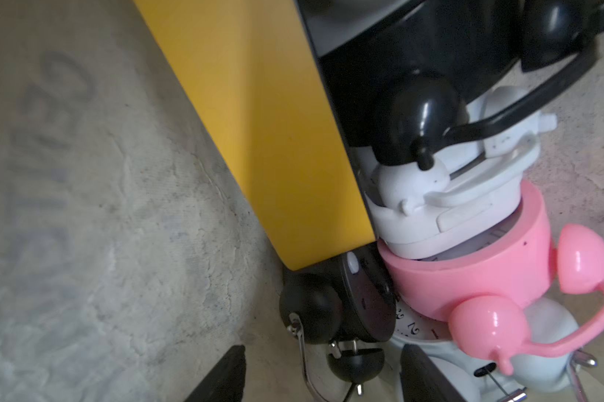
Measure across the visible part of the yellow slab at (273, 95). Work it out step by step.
Actual size ≈ 4.4 cm
Edges: (209, 132), (317, 71)
Size in the image = √((317 − 209)² + (132 − 71)²) = 124 px
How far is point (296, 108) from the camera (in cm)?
8.9
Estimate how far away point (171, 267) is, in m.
0.117
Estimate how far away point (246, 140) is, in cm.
9.3
